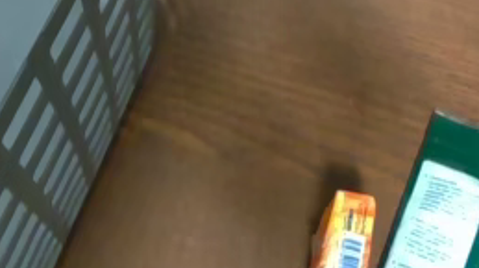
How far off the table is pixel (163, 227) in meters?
~0.000 m
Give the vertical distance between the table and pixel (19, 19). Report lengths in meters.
~0.265 m
